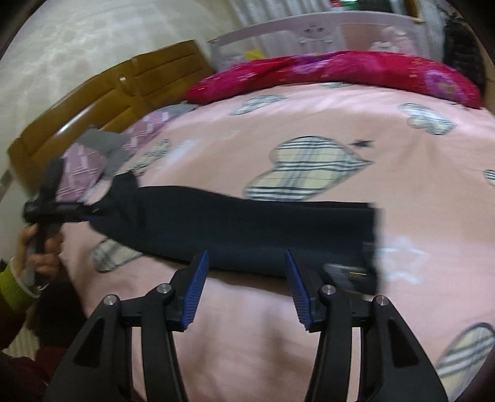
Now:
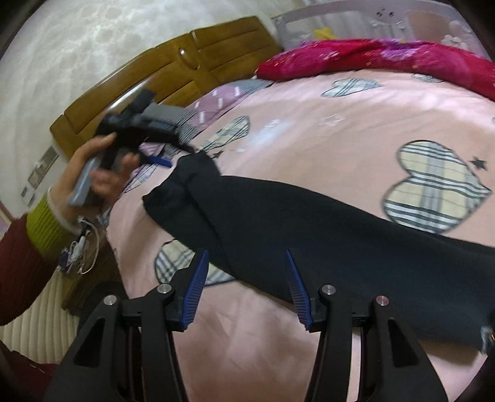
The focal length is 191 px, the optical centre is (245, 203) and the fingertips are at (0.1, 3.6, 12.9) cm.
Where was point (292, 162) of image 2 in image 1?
[193, 170]
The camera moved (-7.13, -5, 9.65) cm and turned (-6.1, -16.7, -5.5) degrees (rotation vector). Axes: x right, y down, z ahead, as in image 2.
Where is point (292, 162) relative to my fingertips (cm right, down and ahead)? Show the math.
Same point in image 1: (193, 170)
Lens distortion: too large to triangulate
Estimated depth: about 32.1 cm
Right of the camera: about 8.2 cm
Down from the camera: about -7.3 cm
Offset = (right, down, depth) - fingertips = (8.2, -7.3, 32.1) - (0.1, 3.6, 12.9) = (8.1, -10.9, 19.2) cm
Between the fingers? no
